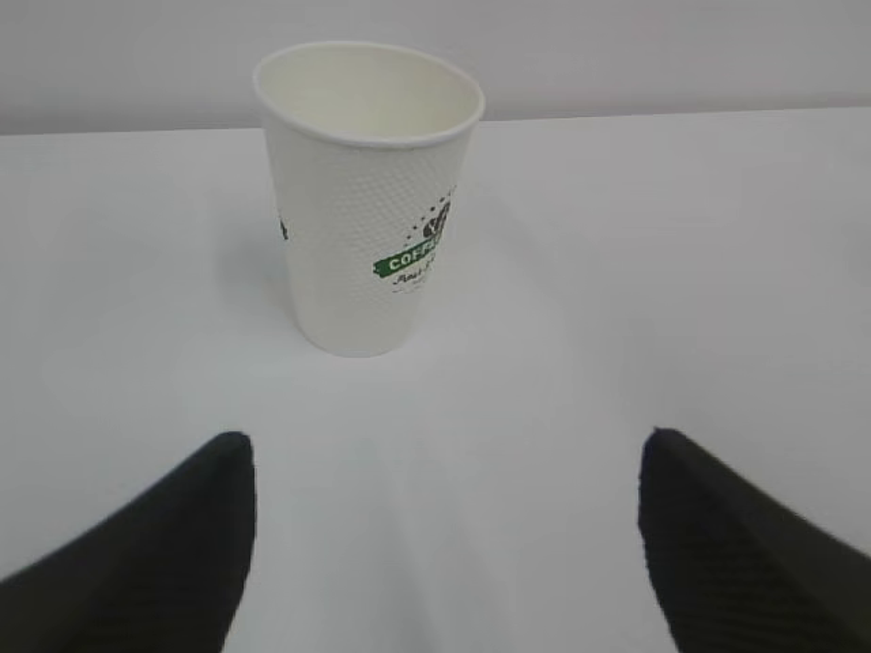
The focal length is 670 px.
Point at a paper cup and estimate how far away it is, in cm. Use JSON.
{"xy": [365, 204], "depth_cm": 24.0}
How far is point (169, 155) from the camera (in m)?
0.42
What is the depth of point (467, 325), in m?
0.33
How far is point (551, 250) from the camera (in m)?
0.39
